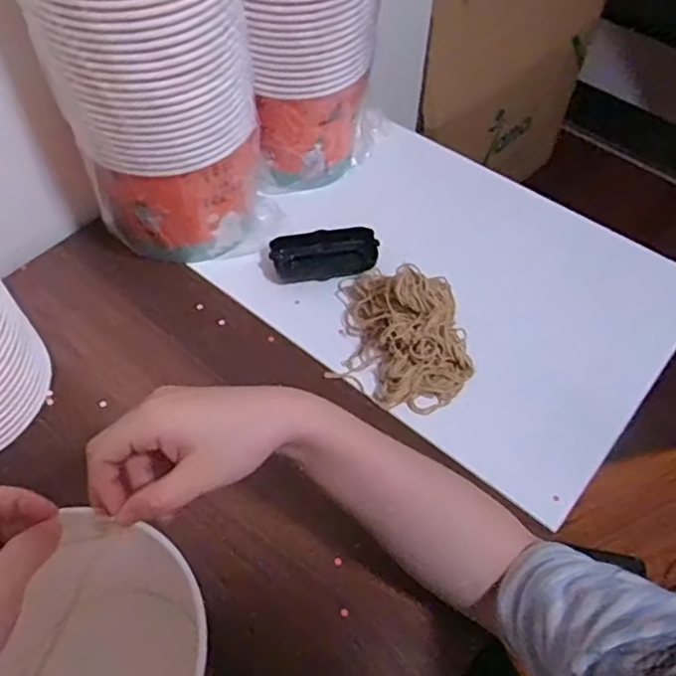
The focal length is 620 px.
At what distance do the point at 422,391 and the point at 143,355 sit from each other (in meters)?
0.267

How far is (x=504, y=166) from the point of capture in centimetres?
160.2

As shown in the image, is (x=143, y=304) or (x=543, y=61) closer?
(x=143, y=304)

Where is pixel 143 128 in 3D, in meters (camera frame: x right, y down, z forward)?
(-0.157, -0.169, 0.497)

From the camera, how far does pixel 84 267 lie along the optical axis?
25.64 inches

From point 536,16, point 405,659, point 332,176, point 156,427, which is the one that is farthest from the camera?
point 536,16

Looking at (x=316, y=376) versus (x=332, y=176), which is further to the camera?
(x=332, y=176)

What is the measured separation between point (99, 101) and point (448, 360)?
0.363 m

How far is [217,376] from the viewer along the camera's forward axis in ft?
1.891

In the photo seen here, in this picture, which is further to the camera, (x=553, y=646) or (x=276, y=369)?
(x=276, y=369)

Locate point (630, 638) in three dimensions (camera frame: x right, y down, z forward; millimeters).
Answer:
(148, 152, 311)

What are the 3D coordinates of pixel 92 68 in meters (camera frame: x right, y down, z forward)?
(-0.182, -0.200, 0.456)

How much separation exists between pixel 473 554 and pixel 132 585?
248mm

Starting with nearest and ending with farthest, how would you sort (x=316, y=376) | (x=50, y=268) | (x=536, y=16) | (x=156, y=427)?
(x=156, y=427), (x=316, y=376), (x=50, y=268), (x=536, y=16)

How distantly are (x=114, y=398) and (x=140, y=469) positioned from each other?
21.8 cm

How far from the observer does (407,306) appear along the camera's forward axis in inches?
21.50

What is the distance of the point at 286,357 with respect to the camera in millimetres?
591

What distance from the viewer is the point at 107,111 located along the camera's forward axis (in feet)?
1.596

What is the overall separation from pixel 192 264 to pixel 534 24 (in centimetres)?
106.1

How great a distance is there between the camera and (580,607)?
13.49 inches

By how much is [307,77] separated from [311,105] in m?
0.039

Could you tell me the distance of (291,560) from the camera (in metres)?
0.480

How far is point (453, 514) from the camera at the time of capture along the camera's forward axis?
39.1 cm
